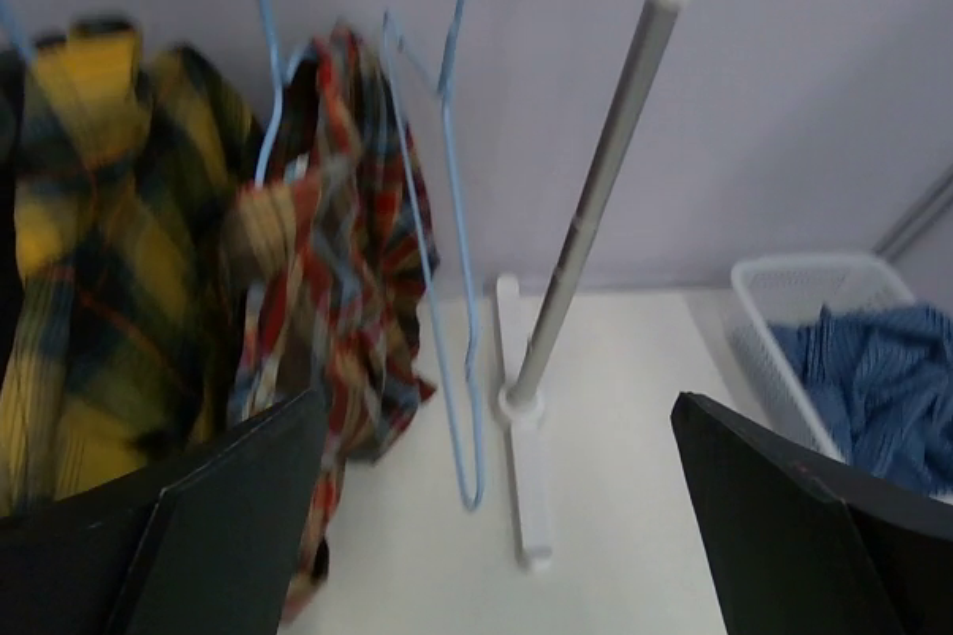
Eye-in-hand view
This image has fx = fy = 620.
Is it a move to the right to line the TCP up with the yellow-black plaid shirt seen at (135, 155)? nope
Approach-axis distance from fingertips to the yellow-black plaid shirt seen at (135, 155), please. About 0.181 meters, forward only.
